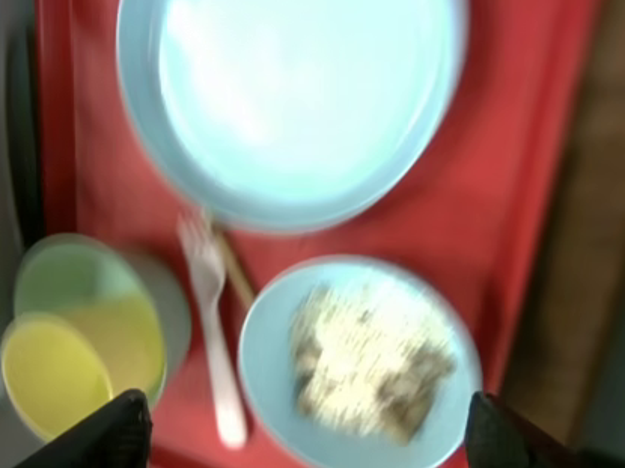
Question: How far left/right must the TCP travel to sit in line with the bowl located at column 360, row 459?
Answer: Right 0.029 m

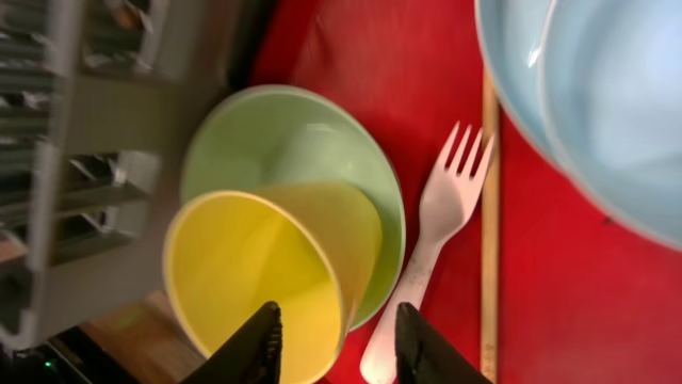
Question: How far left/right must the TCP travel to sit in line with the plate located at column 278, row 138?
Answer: Left 0.032 m

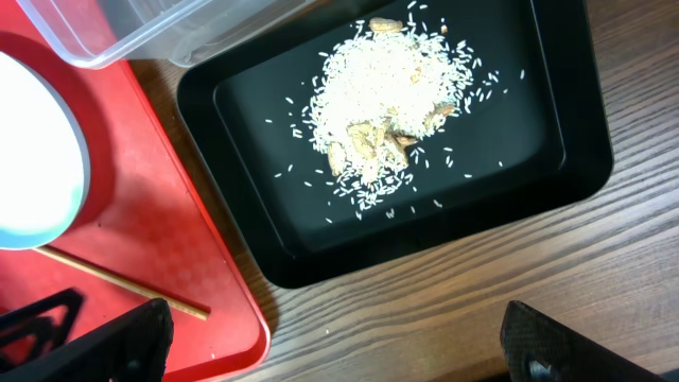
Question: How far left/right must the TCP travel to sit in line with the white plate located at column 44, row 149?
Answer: Left 0.260 m

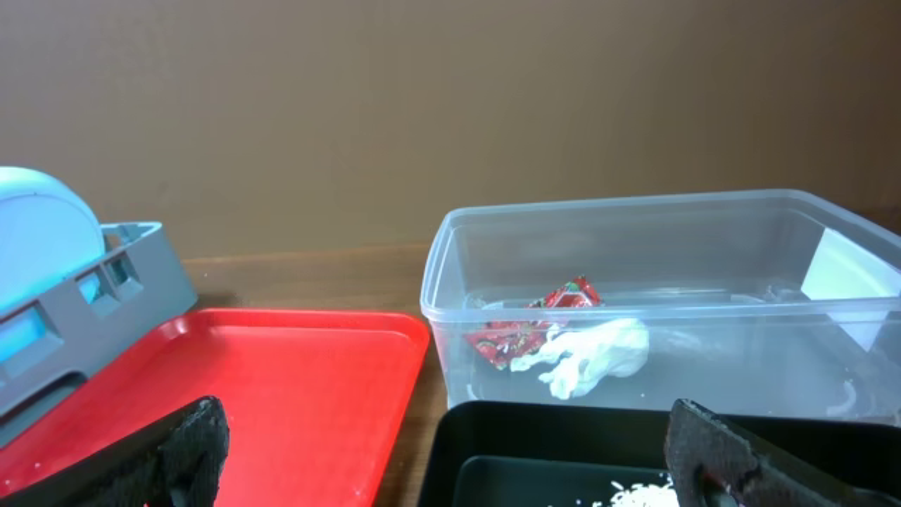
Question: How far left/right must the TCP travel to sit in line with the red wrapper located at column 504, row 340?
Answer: Right 0.035 m

